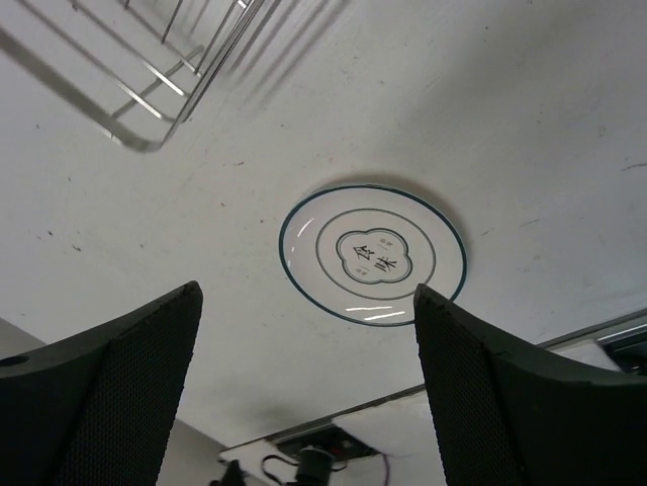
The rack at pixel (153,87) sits 33.7 centimetres from the camera.
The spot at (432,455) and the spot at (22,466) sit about 68.8 centimetres from each other.
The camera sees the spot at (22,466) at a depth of 6.5 centimetres.
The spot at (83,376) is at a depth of 7.7 centimetres.
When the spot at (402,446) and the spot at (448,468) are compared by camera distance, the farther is the spot at (402,446).
